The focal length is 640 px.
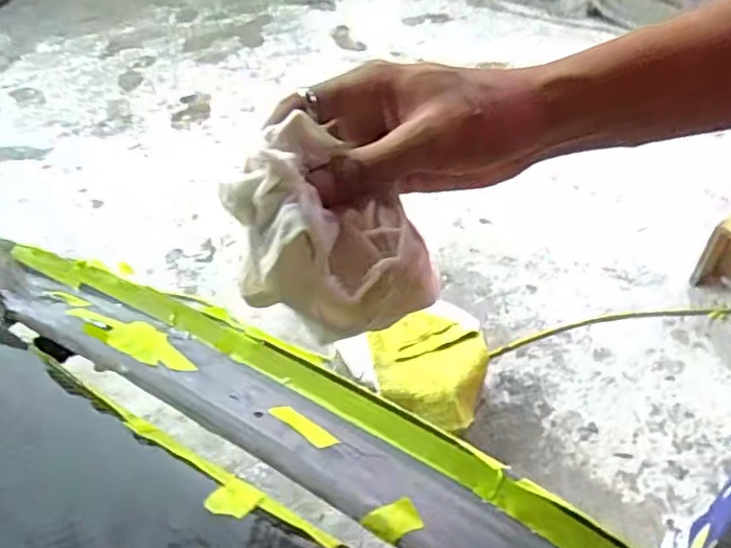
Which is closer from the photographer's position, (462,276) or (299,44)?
(462,276)

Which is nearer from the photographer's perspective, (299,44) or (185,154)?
(185,154)

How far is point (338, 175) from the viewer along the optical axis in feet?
0.984

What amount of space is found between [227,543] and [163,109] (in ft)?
7.511

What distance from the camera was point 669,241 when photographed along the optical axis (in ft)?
5.683

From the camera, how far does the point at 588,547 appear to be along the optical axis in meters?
0.361

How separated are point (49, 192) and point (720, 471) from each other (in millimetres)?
1910

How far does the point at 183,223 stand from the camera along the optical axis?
185.4 centimetres

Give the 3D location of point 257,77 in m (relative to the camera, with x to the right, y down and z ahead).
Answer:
(-0.423, -0.771, 2.533)

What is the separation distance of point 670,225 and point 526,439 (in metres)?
0.828

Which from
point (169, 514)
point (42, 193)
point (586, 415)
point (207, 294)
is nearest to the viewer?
point (169, 514)

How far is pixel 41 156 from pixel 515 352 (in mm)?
1666

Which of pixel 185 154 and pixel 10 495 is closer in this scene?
pixel 10 495

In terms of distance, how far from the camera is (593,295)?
159.5cm

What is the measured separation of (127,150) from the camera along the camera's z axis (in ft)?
7.120

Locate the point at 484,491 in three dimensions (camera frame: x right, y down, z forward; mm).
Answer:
(71, 129, 384)

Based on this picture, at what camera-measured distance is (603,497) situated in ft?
3.973

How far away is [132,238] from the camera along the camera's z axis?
1799 mm

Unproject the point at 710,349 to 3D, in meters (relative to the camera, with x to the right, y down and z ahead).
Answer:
(0.794, 0.174, 1.481)

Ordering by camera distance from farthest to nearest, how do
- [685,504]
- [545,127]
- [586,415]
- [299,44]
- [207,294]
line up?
[299,44], [207,294], [586,415], [685,504], [545,127]

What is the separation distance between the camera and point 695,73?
32.2 centimetres

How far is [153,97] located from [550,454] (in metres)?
1.911

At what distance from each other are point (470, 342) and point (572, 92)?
3.079ft
